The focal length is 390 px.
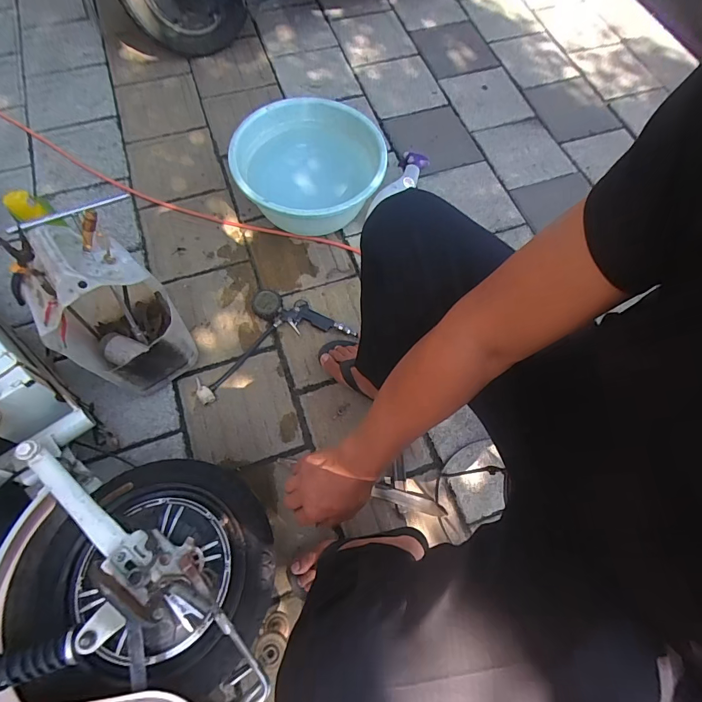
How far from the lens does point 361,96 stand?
1128 millimetres

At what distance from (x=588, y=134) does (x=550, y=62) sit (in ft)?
0.997

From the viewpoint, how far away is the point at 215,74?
116.2 centimetres

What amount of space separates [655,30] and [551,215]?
2.777 feet

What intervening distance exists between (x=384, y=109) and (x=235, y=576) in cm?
120.8

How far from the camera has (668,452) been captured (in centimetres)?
34.0

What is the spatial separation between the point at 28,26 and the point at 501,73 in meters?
1.448

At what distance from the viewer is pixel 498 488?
81.2 cm

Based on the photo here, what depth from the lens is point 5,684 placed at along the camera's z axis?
1.508 feet

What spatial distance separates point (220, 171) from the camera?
105.2cm

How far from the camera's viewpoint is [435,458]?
833 mm

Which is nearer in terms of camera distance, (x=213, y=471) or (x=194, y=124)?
(x=213, y=471)

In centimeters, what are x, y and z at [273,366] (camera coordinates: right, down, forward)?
(-17.9, 3.5, 89.0)

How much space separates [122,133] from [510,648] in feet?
4.531

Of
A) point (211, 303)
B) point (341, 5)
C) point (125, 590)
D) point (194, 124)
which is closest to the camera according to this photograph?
point (125, 590)

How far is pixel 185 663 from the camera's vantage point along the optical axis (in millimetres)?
537

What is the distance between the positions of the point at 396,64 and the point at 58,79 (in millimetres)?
987

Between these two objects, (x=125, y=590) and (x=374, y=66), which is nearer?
(x=125, y=590)

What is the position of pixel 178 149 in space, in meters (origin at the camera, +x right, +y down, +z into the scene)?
(-0.478, -0.556, 1.069)

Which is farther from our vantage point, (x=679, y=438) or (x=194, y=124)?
(x=194, y=124)

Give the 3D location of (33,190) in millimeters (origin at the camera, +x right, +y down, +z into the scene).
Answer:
(-840, -425, 1024)

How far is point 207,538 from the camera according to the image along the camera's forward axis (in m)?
0.603

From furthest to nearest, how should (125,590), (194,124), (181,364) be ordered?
1. (194,124)
2. (181,364)
3. (125,590)
